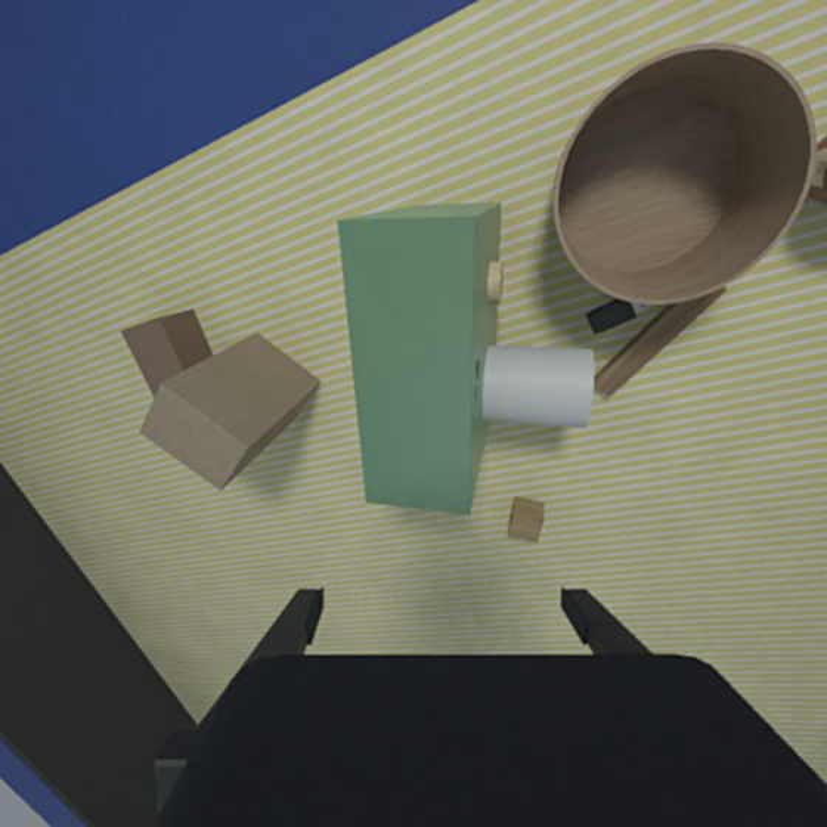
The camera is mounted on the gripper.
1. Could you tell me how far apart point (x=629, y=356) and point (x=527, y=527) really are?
about 6.7 inches
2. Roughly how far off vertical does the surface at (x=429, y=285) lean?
about 90°
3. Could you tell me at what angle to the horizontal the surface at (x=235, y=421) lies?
about 90°
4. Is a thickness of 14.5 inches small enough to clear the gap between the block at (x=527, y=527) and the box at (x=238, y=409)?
no
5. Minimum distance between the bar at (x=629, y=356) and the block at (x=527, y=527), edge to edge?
about 4.7 inches
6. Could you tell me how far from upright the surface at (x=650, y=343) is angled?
about 89°
